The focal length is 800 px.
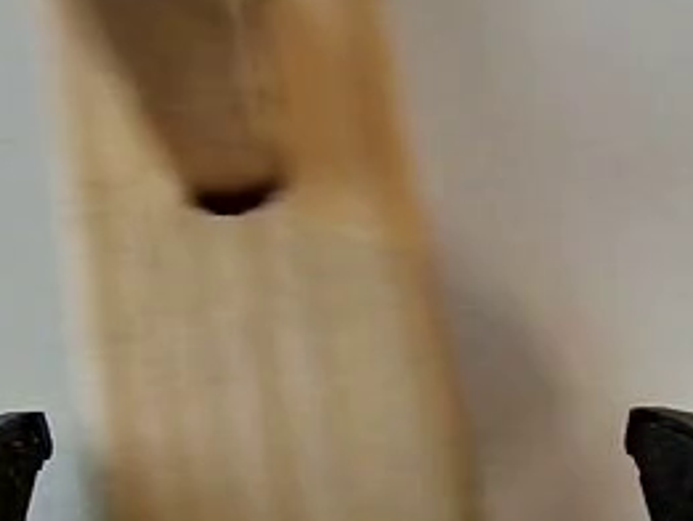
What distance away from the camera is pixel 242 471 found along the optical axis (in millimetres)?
84

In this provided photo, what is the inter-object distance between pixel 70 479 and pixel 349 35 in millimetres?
63

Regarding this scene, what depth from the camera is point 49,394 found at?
3.84 inches

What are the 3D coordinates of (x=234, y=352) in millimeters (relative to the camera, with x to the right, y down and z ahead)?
(-12, 10, 87)

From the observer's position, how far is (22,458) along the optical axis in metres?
0.089

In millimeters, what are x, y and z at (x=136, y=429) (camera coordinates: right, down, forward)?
(-23, 18, 84)

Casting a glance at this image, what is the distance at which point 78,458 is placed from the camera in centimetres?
9.8

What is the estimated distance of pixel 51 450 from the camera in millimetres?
95

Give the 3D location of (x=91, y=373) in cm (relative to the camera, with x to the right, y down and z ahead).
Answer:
(-2.8, 1.3, 8.8)

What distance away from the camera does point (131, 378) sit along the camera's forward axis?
0.086m

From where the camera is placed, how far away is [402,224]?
9.3 cm

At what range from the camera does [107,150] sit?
9.4cm

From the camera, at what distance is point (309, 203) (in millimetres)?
93
